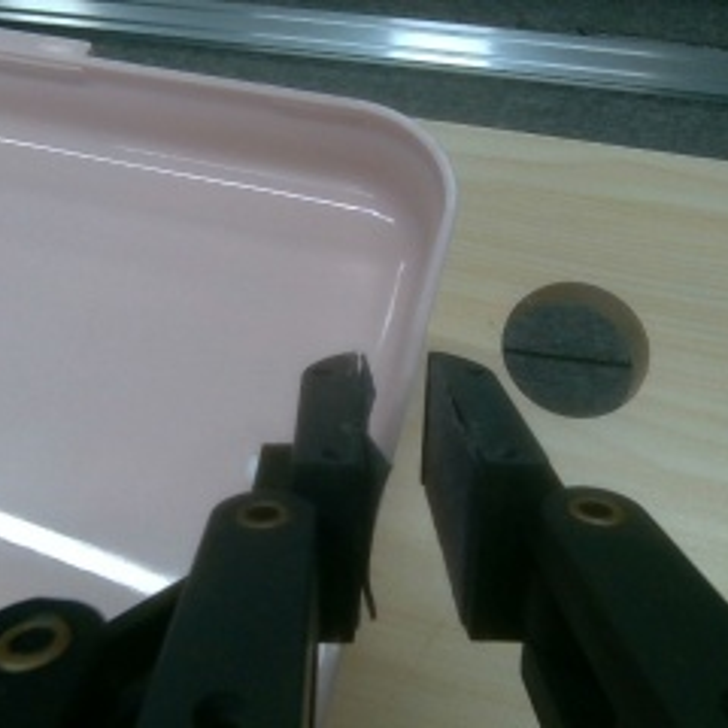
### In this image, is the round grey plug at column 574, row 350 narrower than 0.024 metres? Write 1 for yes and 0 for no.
0

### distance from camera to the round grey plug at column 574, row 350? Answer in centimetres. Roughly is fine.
24 centimetres

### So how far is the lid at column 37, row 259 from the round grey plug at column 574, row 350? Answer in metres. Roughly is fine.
0.18 metres

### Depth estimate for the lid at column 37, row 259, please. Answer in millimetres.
186 millimetres

